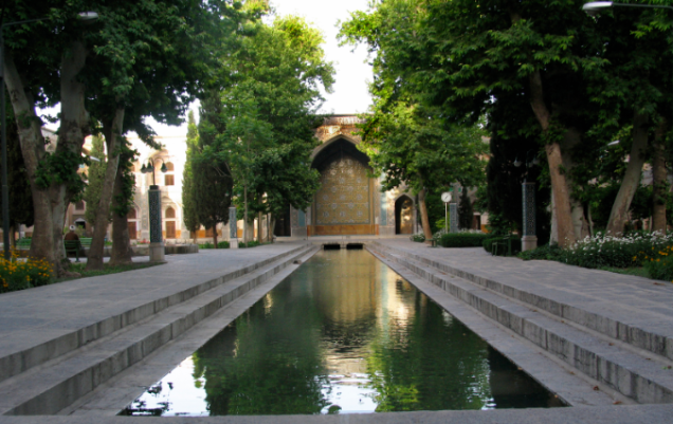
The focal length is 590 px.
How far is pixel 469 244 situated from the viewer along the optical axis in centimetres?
2408

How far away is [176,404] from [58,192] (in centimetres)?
940

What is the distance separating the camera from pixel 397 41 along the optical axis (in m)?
14.6

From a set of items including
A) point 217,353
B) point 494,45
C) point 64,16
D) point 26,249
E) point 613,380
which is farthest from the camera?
point 26,249

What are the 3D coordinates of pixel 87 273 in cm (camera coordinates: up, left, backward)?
(-135, 548, -1291)

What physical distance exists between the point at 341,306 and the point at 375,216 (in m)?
36.6

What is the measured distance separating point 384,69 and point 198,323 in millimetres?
20746

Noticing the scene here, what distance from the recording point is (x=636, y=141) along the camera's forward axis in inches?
563

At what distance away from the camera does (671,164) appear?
15.4 metres

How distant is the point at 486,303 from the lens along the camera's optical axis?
8180 mm

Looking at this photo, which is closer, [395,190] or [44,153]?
[44,153]

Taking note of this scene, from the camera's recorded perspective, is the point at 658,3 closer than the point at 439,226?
Yes

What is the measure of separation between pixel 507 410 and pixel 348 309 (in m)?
5.16

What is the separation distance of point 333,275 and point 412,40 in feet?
20.3

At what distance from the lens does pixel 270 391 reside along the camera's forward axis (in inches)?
174

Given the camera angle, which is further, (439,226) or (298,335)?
(439,226)

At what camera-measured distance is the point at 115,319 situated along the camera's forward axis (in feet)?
20.3

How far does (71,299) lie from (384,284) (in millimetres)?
6352

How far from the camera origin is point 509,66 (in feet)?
43.8

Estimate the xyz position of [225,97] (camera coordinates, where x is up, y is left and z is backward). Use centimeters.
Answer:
(566, 548, -2906)

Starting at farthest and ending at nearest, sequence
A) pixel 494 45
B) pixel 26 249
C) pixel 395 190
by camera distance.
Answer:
pixel 395 190 > pixel 26 249 > pixel 494 45

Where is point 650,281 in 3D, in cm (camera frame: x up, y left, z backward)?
(-105, -472, -883)

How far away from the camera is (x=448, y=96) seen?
14.4m
